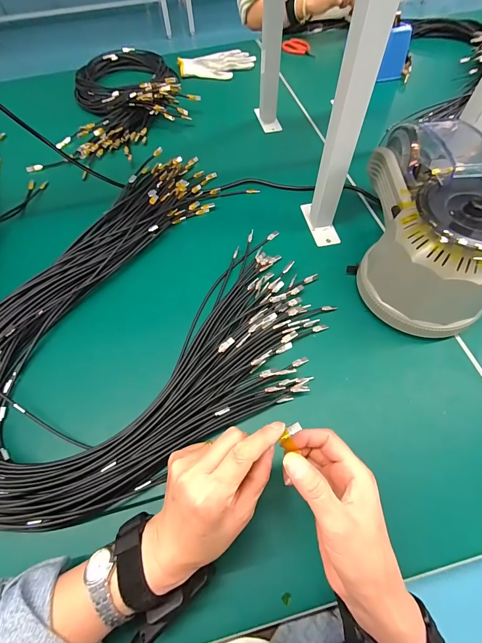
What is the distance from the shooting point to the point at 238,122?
67.4 centimetres

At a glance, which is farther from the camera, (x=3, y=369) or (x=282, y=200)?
(x=282, y=200)

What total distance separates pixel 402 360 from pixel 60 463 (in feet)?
1.37

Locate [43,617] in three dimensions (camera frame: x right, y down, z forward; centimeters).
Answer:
(-14.4, 21.6, 22.0)

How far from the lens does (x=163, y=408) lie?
1.134 ft

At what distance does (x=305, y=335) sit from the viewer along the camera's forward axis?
16.05 inches

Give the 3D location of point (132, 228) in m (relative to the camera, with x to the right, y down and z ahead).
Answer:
(-0.169, -0.144, 0.469)

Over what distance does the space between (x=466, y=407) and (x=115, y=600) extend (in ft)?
1.30

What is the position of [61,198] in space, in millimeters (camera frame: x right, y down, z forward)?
(-354, -242, 594)

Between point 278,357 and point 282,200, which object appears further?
point 282,200

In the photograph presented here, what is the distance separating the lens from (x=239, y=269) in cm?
46.4

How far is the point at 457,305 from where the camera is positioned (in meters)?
0.36

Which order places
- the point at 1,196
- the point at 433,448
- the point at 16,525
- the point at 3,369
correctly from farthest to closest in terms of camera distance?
the point at 1,196, the point at 3,369, the point at 433,448, the point at 16,525

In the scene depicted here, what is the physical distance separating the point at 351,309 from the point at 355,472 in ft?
0.79

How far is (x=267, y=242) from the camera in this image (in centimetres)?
49.3

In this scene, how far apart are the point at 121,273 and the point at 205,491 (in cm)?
36.9

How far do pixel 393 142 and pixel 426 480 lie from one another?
471mm

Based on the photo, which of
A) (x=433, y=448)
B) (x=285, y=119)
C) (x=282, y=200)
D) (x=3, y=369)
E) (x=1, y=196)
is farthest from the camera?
(x=285, y=119)

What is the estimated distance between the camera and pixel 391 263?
0.41m

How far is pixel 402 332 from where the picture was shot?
0.40 meters

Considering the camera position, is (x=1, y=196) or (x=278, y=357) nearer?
(x=278, y=357)

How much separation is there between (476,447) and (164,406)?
0.35 m

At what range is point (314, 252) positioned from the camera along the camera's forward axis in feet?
1.58
